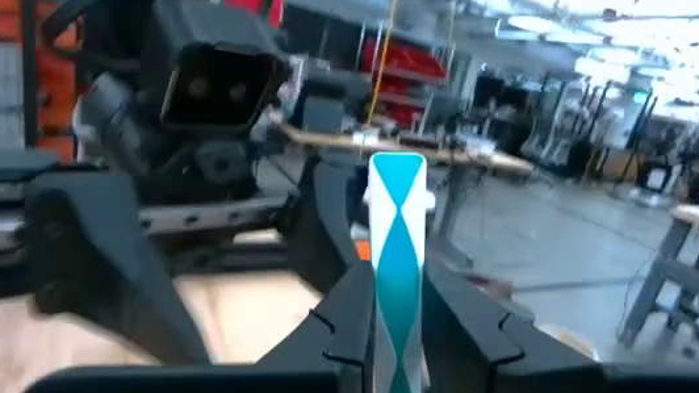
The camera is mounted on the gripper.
What's the 3D distance the teal-and-white striped handle at (x=398, y=262) to pixel (x=86, y=296) (centimetres)?
=> 12
What's the 3D distance pixel (x=682, y=57) to pixel (x=681, y=82) (centimetres)?
=> 32
What's the 3D distance pixel (x=541, y=270) to pixel (x=451, y=235) (centimetres)?
=> 73
What's the 3D distance pixel (x=656, y=69) to pixel (x=172, y=136) (centimetres)?
=> 650
Tell me if pixel (x=541, y=270) is farther away than the teal-and-white striped handle at (x=398, y=262). Reply YES or NO.
=> YES
